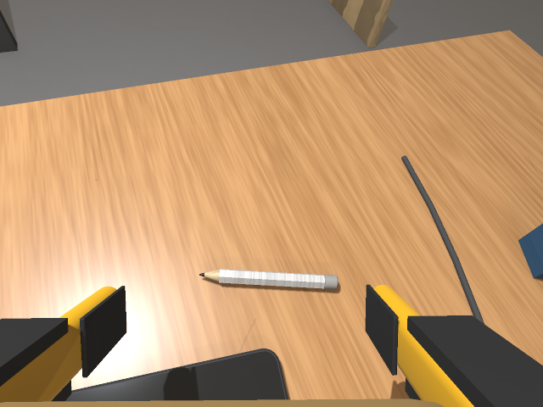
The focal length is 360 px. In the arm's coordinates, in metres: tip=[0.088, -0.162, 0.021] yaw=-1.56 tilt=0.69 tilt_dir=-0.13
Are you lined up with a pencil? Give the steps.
Pencil: at (273, 278)
Spot straight below the gripper: (238, 349)
Offset right in the image ≈ 0.021 m
Offset up in the image ≈ 0.045 m
Image right, in the arm's axes = (cos(yaw), sin(yaw)) = (cos(-1.56), sin(-1.56)) = (0.011, -1.000)
Image up, in the arm's axes = (-sin(yaw), cos(yaw)) = (1.000, 0.011)
Move = offset right × image right + offset up × image up = 0.021 × (0.011, -1.000) + 0.045 × (1.000, 0.011) = (0.045, -0.021) m
Target = tip + move = (0.088, -0.162) + (0.045, -0.021) = (0.133, -0.183) m
Distance to move = √(0.045² + (-0.021)²) = 0.050 m
Lined up (within 0.02 m)? 0.050 ≥ 0.02, so no
